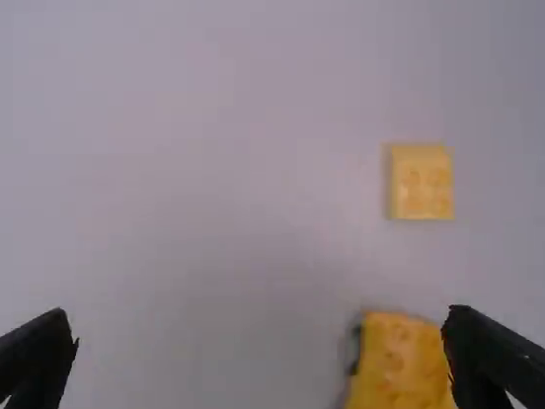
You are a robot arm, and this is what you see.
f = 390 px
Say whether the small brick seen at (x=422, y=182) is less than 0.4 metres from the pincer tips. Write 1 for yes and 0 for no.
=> 1
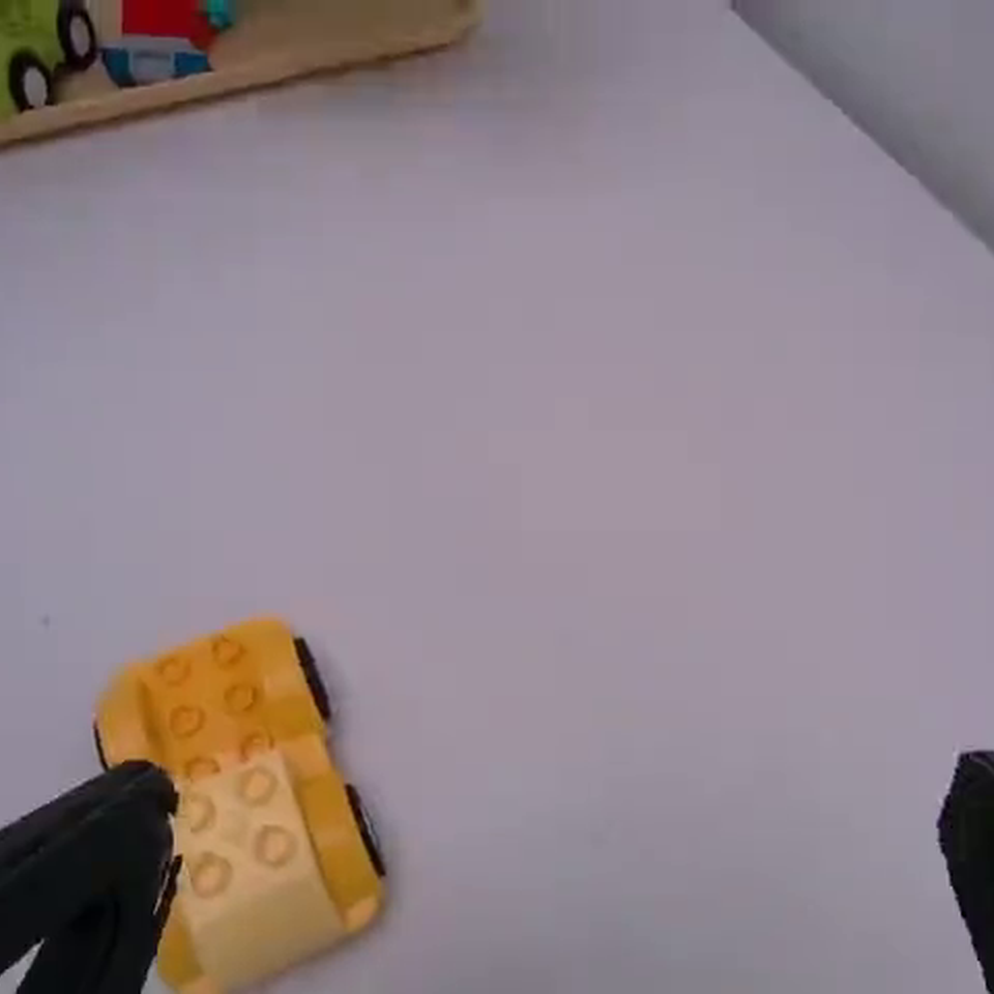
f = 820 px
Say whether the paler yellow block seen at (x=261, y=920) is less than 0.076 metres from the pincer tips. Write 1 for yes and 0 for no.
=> 0
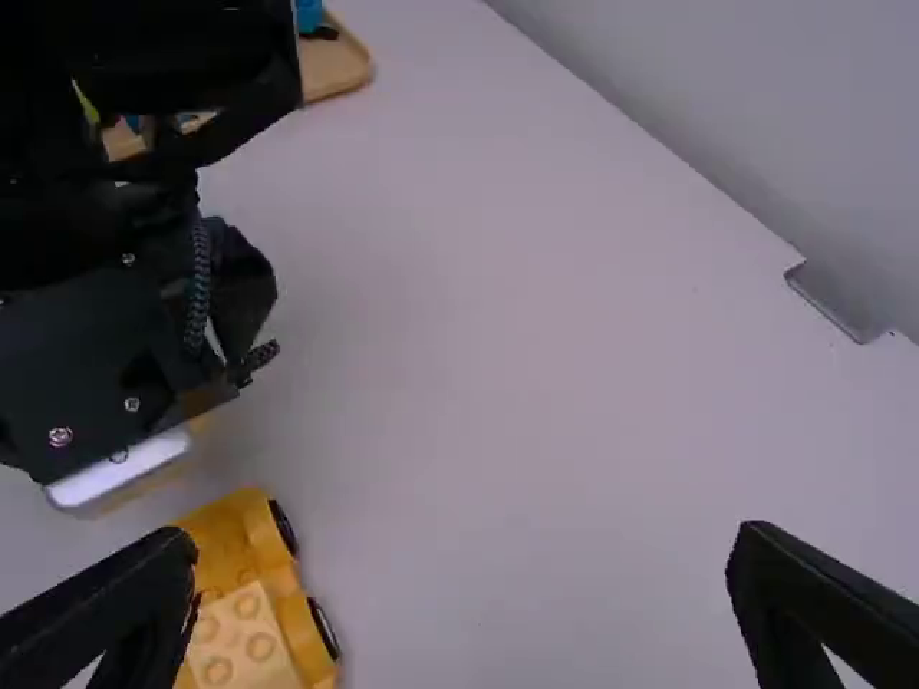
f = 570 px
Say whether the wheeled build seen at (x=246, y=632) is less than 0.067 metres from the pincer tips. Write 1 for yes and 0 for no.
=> 0
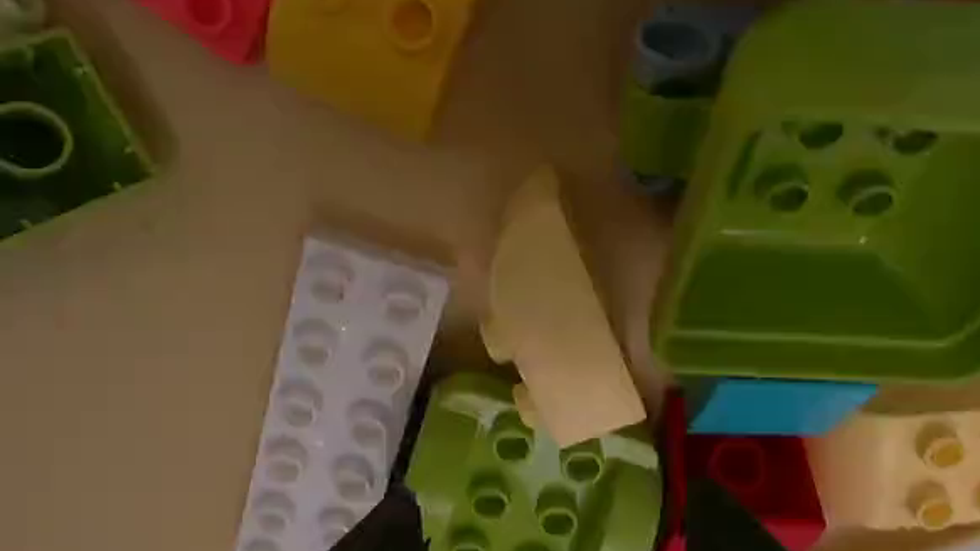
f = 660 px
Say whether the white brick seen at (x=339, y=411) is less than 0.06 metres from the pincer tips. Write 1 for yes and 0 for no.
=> 0
